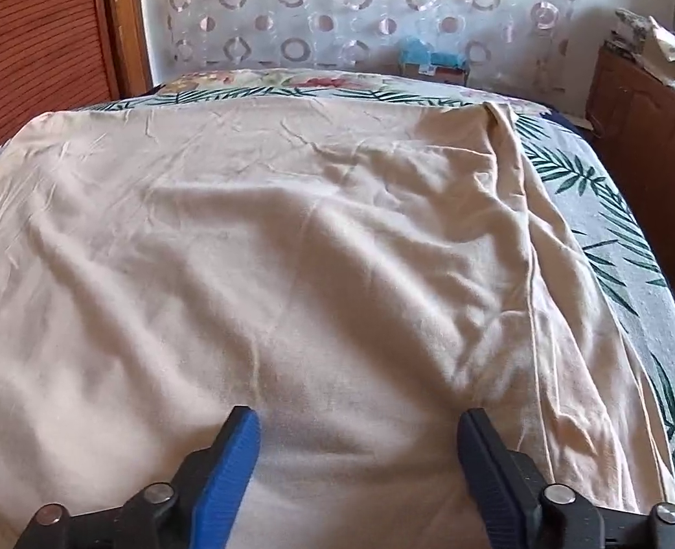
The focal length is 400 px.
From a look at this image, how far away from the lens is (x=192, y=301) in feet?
0.505

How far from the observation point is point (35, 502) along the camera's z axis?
0.257 ft

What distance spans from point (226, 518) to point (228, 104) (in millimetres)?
336

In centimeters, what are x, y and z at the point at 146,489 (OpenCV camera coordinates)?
(-4.1, 4.4, 6.9)

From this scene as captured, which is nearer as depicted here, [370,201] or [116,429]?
[116,429]

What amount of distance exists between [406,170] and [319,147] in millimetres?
68

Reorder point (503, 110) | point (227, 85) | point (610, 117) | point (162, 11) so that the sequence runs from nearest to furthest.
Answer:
point (503, 110) → point (227, 85) → point (610, 117) → point (162, 11)

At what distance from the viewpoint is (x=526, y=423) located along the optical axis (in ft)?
0.337

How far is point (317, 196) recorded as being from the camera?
7.70 inches

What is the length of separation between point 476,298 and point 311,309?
0.061 m

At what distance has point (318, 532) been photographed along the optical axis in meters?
0.090

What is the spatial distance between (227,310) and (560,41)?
2032 mm

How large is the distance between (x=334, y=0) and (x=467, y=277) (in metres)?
1.955

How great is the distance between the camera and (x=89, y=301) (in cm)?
15.7

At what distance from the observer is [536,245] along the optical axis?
0.166m

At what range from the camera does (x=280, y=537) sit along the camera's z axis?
0.293 feet

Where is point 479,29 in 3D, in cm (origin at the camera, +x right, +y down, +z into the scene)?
(63.7, -116.6, 155.0)

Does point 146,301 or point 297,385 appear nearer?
point 297,385

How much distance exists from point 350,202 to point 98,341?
132 mm

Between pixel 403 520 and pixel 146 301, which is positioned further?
pixel 146 301

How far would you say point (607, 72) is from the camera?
1406mm

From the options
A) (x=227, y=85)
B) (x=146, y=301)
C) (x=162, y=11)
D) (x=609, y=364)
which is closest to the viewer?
(x=609, y=364)

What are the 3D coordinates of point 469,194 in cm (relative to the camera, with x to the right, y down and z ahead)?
(6.5, -4.1, 19.0)
